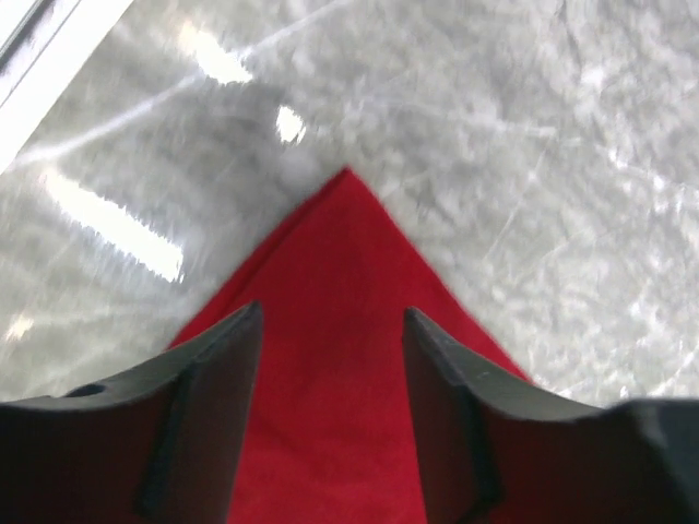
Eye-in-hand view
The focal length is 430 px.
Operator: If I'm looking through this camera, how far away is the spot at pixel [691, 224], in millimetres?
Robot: Around 233 millimetres.
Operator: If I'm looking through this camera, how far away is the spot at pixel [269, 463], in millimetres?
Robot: Around 215 millimetres.
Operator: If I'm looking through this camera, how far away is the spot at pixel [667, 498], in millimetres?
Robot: Around 32 millimetres.
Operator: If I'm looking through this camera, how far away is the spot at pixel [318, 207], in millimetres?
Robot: Around 178 millimetres.
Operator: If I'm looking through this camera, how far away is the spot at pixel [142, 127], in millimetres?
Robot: Around 156 millimetres.
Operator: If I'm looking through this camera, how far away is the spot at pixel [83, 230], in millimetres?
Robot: Around 163 millimetres.
